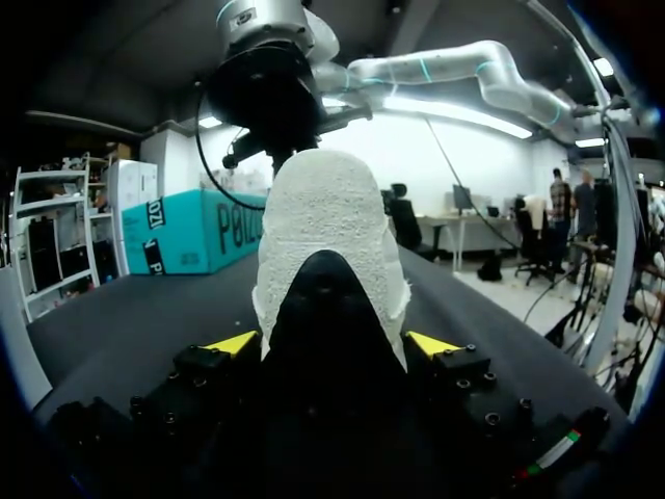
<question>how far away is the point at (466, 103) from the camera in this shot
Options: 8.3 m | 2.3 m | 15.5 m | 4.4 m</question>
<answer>2.3 m</answer>
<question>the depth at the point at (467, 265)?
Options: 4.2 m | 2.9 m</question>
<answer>2.9 m</answer>
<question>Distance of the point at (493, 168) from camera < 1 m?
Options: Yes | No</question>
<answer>No</answer>
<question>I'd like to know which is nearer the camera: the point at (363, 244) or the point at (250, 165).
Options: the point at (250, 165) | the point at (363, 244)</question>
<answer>the point at (363, 244)</answer>
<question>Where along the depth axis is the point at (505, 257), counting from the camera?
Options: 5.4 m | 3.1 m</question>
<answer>3.1 m</answer>
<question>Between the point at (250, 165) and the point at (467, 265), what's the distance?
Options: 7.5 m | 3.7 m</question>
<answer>3.7 m</answer>
